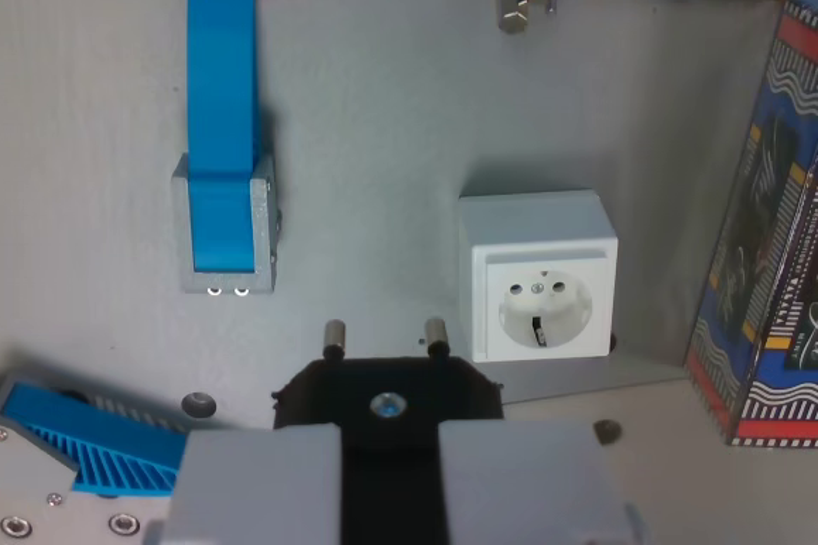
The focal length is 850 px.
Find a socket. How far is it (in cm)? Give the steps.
Pixel: (537, 252)
Opposite edges: (534, 194), (542, 358)
Size in pixels = sqrt((542 - 534)^2 + (358 - 194)^2) = 164 px
Physical size ≈ 7.3 cm
Depth = focal length * physical size / size in pixels = 850 * 7.3 / 164 = 37.8 cm
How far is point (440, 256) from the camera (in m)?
0.412
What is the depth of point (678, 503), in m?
0.489
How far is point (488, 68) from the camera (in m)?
0.368
